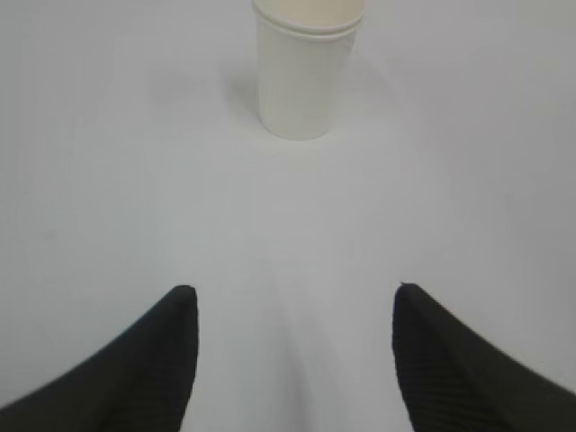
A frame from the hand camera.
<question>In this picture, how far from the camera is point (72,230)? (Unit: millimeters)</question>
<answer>235mm</answer>
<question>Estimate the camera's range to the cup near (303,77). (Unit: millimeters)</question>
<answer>264mm</answer>
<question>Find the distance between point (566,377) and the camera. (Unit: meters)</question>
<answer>0.205m</answer>
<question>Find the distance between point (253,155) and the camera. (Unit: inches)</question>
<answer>11.4in</answer>
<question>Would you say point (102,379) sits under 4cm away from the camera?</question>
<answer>no</answer>
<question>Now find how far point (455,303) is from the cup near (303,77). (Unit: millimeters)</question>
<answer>151mm</answer>
